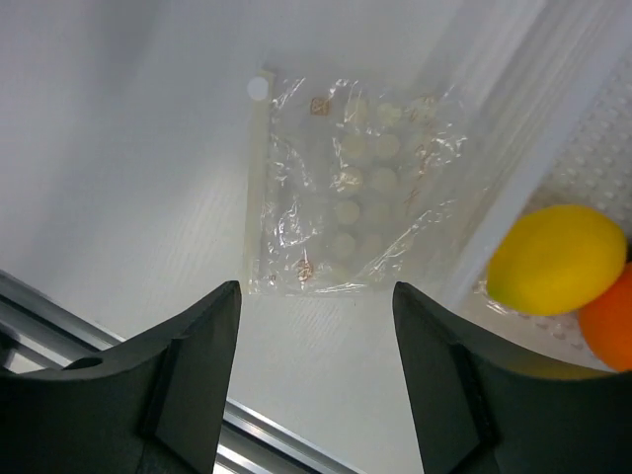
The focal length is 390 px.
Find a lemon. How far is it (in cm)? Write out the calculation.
Pixel: (560, 256)
Edge pixels: (527, 312), (591, 209)
Size in pixels = √((591 - 527)² + (312 - 209)²) = 121 px
Physical size ≈ 7.3 cm
Distance = focal length × physical size / size in pixels = 390 × 7.3 / 121 = 23.5 cm
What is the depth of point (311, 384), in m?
0.327
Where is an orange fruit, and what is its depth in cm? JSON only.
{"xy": [606, 316], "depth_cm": 23.9}
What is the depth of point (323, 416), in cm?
33.1
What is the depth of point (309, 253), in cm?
30.5
